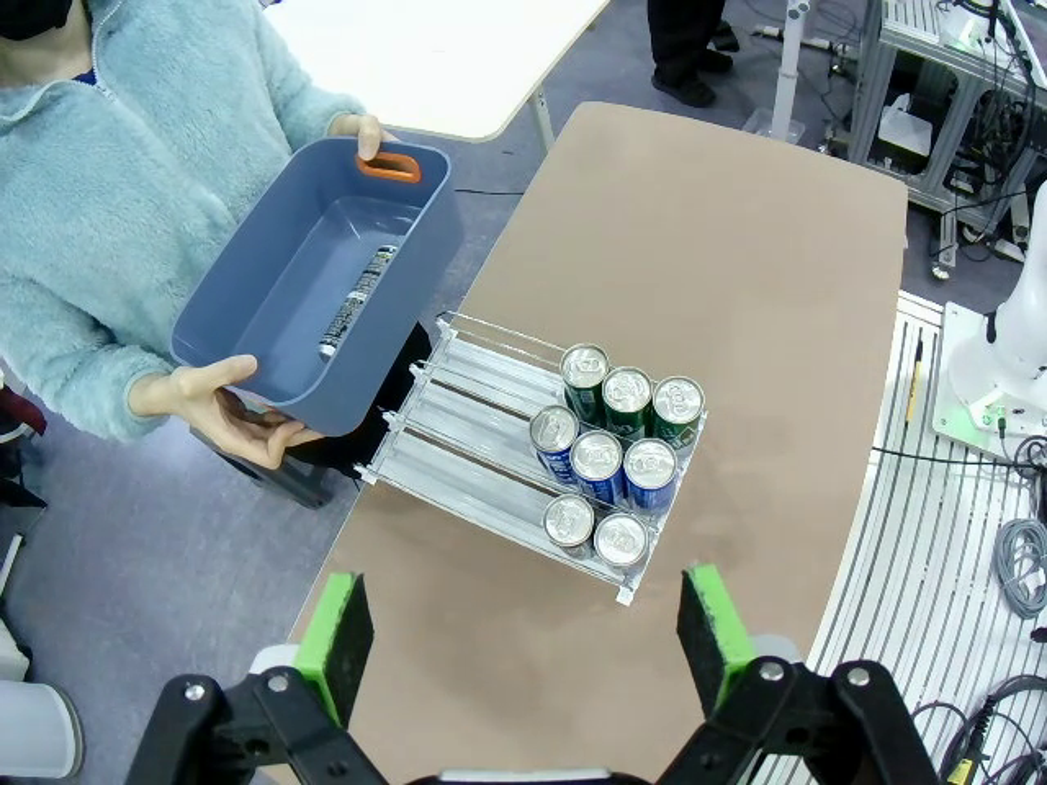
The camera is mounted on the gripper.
Side to side, the width of the green can at [678, 393] is about 50 mm.
Going straight from the dark can at [553, 426] to the green can at [678, 393] covers 130 mm.
